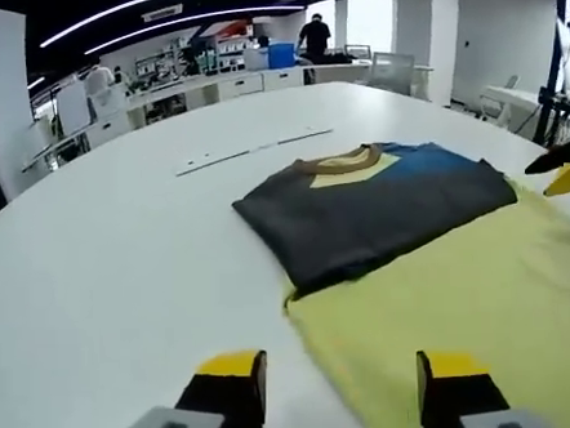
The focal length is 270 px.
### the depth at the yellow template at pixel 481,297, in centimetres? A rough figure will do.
Approximately 16 centimetres

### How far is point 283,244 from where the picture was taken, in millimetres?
Approximately 236 millimetres

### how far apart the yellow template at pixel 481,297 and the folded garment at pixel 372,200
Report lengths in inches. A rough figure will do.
Approximately 6 inches

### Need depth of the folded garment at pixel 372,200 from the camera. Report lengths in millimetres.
Approximately 280 millimetres

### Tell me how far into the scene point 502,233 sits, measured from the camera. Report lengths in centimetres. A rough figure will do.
Approximately 21 centimetres

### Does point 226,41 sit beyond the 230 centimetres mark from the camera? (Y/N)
Y

